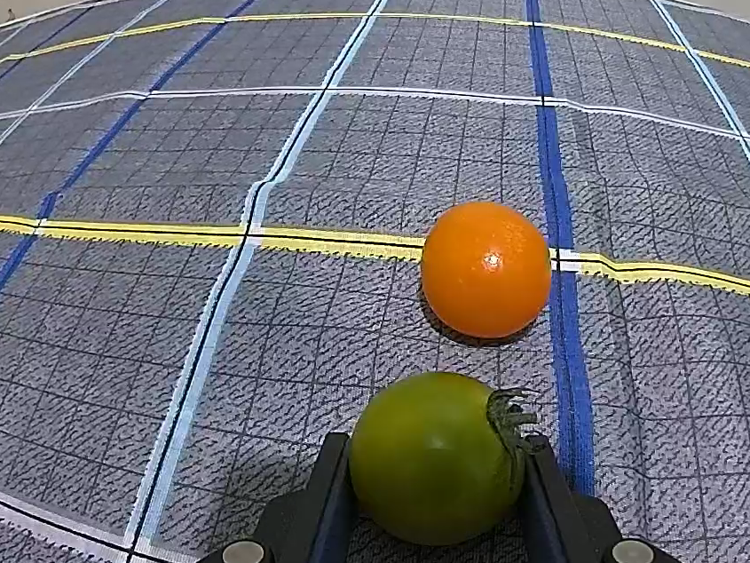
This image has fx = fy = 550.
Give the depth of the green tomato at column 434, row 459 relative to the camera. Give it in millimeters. About 96 millimeters from the camera.
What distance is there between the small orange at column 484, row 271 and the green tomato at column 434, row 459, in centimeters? Approximately 5.2 centimeters.
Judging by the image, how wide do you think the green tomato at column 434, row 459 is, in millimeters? That'd be about 35 millimeters.
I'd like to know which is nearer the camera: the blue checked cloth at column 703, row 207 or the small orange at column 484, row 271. I'd say the small orange.
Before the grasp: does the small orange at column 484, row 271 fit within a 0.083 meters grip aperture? Yes.
